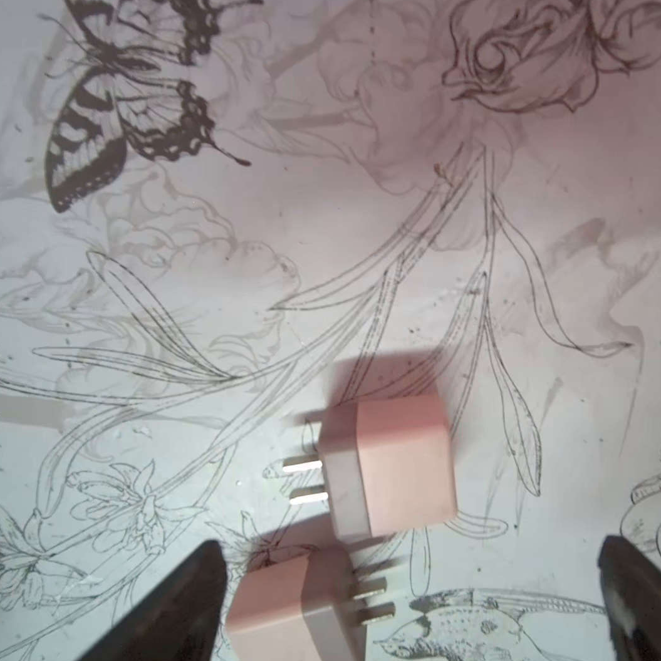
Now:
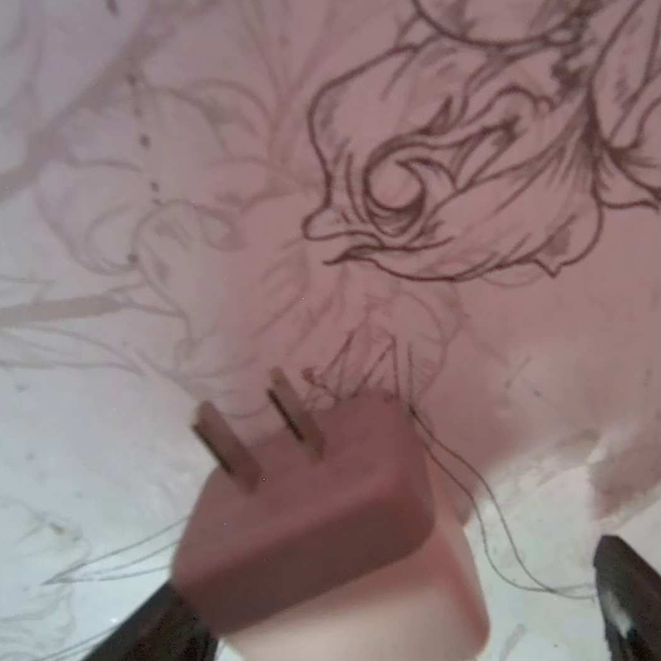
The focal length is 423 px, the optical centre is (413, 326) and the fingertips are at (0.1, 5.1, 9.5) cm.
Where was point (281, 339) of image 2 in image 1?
[424, 145]
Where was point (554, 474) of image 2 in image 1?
[577, 250]
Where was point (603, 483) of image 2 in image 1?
[608, 259]
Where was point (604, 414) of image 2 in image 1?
[606, 207]
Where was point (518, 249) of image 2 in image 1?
[553, 95]
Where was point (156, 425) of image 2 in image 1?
[351, 197]
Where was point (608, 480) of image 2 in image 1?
[611, 257]
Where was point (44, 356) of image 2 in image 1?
[302, 148]
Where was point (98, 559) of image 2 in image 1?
[302, 293]
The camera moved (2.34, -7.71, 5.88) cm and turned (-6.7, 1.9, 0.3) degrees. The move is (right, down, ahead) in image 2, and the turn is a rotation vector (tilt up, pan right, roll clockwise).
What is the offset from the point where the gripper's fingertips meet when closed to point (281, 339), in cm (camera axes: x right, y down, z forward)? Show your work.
Match in image 1: (424, 145)
Lens distortion: small, but non-square pixels can throw off triangulation
Depth ~ 7.9 cm
Right of the camera = (x - centre x) * depth / focal length = (281 - 413) * 7.9 / 423 = -2.5 cm
Down from the camera = (y - centre y) * depth / focal length = (339 - 326) * 7.9 / 423 = 0.2 cm
From the fingertips = (right, down, depth) - fingertips = (-2.5, 0.2, 7.9) - (0.1, 5.1, 9.5) = (-2.6, -4.9, -1.6) cm
Between the fingers? no
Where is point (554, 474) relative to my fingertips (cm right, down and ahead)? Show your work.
Match in image 1: (577, 250)
Lens distortion: small
With the camera's turn undone = (577, 250) rotated by (6.7, -1.9, -0.3) degrees = (565, 198)
Disparity in y = 198 - 474 = -276 px
Pixels from centre = 198 - 326 = -128 px
Depth = (focal length * move down - pixels from centre * move ahead) / disparity = (423 * (-7.71) - (-128) * 5.88) / (-276) = (-3261.33 - (-752.64)) / (-276) = -2508.69 / (-276) = 9.1 cm
Right of the camera ~ 3.0 cm
Down from the camera ~ 3.0 cm
From the fingertips = (right, down, depth) - fingertips = (3.0, 3.0, 9.1) - (0.1, 5.1, 9.5) = (2.9, -2.1, -0.4) cm
Between the fingers? no
